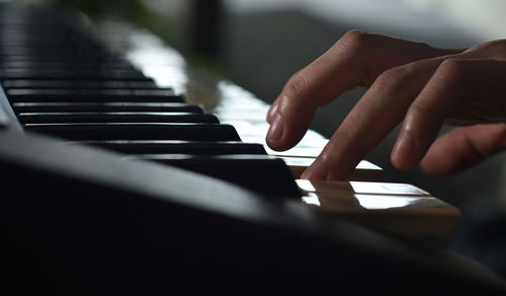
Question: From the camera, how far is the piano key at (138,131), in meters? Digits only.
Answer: 0.439

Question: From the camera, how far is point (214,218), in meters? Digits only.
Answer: 0.290

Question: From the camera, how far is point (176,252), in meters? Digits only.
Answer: 0.293

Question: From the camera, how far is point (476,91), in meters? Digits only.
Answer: 0.411

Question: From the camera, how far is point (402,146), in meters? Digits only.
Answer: 0.391

